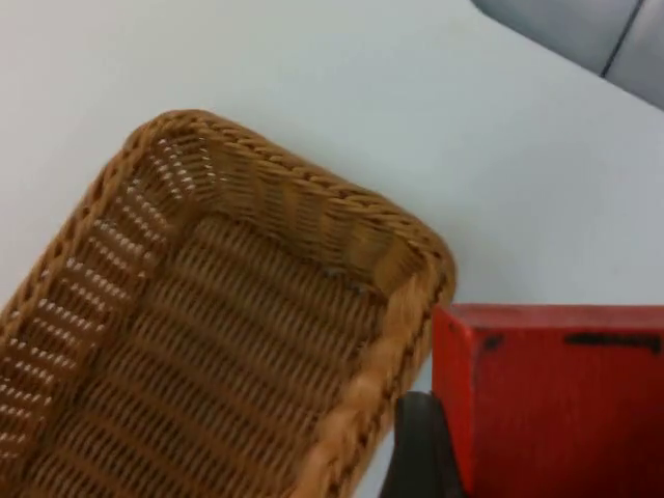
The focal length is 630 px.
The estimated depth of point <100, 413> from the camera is 14 in.
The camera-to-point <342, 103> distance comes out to 17 in.
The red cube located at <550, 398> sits 3 in from the camera.
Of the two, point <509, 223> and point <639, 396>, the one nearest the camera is point <639, 396>.
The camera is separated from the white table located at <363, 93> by 17 in.
